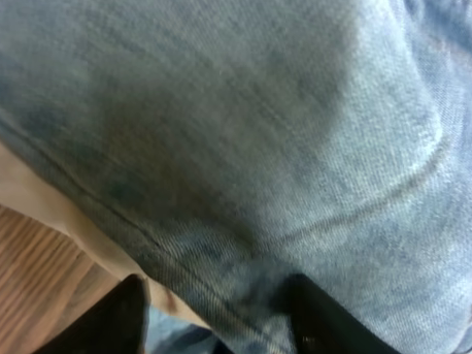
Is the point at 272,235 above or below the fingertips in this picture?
Above.
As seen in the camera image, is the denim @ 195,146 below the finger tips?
No.
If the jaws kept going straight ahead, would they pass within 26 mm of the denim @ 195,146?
No.
